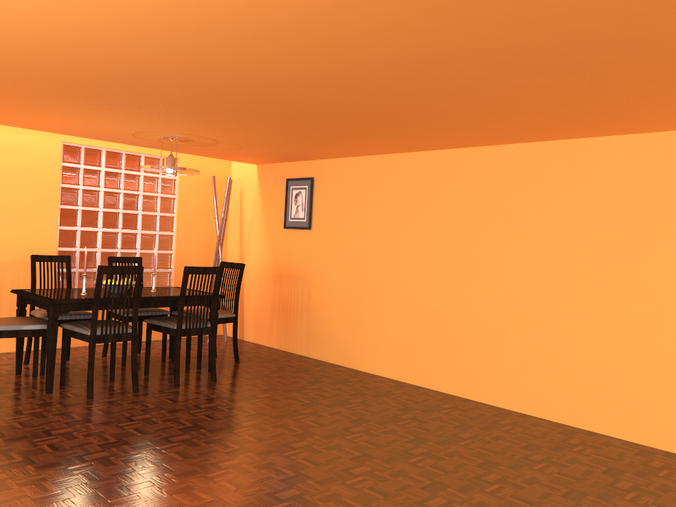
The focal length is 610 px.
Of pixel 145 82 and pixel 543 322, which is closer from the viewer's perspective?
pixel 145 82

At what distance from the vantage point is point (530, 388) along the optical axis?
12.5 feet

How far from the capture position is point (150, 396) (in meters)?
3.79

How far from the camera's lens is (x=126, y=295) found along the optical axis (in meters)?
3.79

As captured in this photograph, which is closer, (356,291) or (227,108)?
(227,108)

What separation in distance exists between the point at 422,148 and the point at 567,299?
4.80 feet

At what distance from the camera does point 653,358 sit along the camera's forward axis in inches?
130

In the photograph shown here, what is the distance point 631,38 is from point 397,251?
9.27 feet

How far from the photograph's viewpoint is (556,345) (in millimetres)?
3701

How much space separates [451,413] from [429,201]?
4.95ft

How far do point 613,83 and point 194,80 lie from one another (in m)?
1.78

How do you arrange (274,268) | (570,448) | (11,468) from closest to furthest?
(11,468) → (570,448) → (274,268)

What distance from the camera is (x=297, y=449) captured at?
9.75ft

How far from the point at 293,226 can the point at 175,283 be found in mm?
1316

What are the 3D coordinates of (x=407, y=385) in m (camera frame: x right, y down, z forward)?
(0.50, 0.96, 4.43)

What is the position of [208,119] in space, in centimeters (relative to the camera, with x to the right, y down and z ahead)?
(-78, -81, 367)

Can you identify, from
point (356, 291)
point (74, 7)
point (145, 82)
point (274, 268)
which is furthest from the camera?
point (274, 268)

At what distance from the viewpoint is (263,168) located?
583 centimetres

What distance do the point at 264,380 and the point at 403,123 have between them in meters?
2.08

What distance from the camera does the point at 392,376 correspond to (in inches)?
182

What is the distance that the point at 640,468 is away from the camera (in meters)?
2.96

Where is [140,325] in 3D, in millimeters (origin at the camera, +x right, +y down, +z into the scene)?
(-1623, 596, 5023)

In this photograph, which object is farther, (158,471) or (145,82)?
(145,82)
